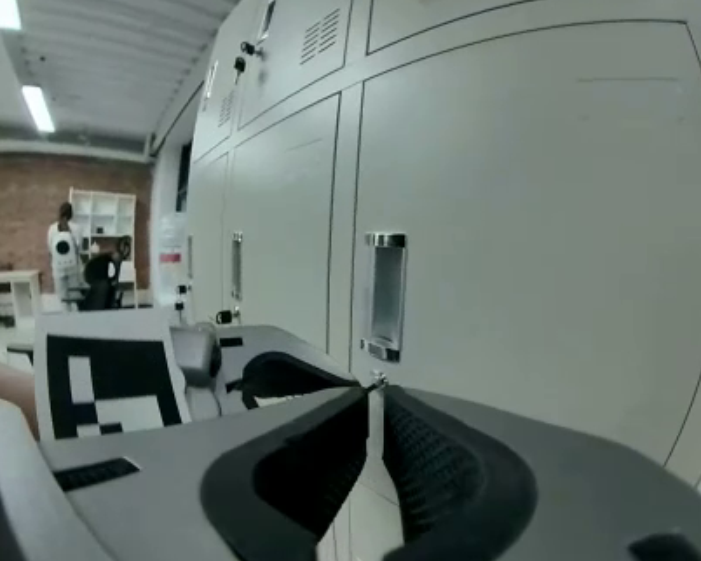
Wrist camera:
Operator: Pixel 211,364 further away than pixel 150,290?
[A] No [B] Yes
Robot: A
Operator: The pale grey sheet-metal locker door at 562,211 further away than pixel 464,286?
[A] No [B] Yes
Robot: A
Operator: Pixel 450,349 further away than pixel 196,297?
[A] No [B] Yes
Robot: A
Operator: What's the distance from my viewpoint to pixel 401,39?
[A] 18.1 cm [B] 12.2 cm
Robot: A
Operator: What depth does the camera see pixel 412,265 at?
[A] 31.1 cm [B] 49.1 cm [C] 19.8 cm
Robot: C
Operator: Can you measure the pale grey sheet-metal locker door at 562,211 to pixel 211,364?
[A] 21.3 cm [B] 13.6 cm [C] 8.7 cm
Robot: A
